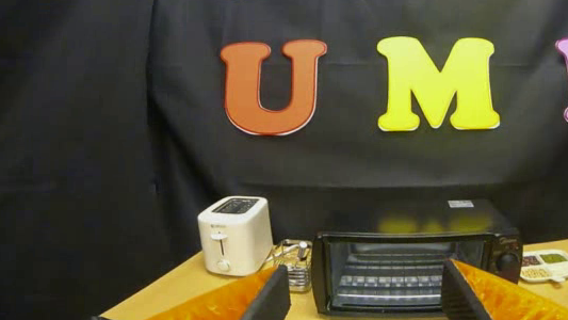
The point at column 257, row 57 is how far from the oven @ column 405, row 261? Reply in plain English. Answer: The direct distance between the oven @ column 405, row 261 and the point at column 257, row 57 works out to 72.6 cm.
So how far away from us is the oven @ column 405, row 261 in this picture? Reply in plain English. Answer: From the lens, the oven @ column 405, row 261 is about 64.6 cm away.
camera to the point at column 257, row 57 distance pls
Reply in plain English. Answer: Measured from the camera, the point at column 257, row 57 is 94.5 cm away.
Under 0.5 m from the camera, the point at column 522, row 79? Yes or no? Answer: No.
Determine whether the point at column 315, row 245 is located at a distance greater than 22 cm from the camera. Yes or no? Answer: Yes.
